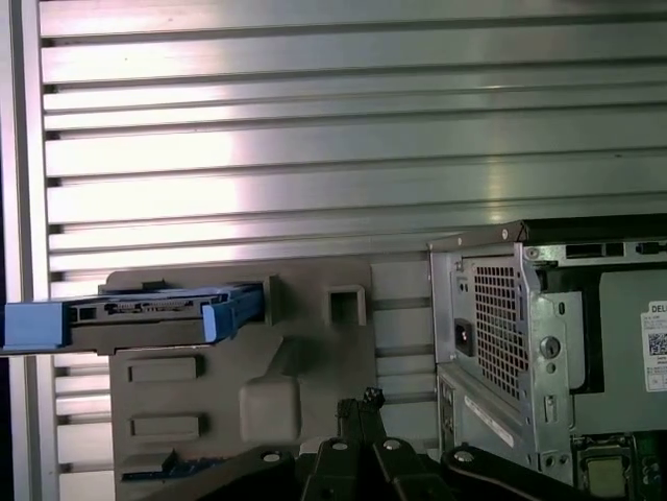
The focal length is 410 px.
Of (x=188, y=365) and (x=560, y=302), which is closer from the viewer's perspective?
(x=560, y=302)

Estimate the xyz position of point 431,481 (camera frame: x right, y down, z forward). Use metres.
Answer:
(0.022, 0.050, 0.090)

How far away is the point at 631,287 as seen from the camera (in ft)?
0.634

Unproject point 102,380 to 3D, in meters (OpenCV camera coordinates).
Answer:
(-0.193, 0.104, 0.341)

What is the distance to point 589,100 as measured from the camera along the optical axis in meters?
0.356

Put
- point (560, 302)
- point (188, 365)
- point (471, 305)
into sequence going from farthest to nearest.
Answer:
1. point (188, 365)
2. point (471, 305)
3. point (560, 302)

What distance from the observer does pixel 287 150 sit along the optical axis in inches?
13.72

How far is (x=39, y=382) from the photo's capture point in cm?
33.9

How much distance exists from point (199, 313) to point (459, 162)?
0.257 metres

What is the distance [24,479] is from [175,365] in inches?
6.37

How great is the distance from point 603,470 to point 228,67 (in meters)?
0.452

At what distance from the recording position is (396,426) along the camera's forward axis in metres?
0.345

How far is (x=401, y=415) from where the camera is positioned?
34.5 centimetres

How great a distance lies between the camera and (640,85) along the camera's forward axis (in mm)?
358

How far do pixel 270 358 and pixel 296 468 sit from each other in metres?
0.236

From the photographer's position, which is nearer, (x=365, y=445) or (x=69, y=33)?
(x=365, y=445)

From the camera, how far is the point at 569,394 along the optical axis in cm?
18.0

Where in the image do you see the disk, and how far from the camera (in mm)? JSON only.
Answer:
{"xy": [136, 310], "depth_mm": 191}
